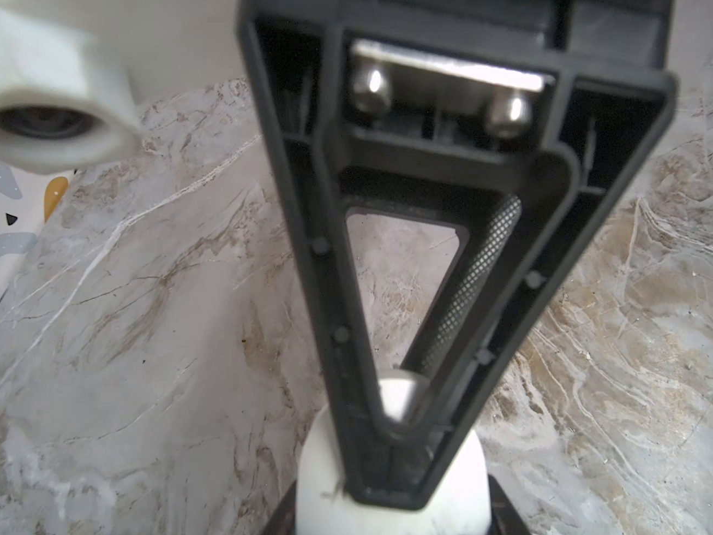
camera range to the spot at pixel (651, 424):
0.20 m.
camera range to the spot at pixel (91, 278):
0.41 m.
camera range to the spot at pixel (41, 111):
0.09 m.
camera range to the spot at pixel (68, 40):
0.08 m.
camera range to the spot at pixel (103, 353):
0.36 m.
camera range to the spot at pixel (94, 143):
0.09 m.
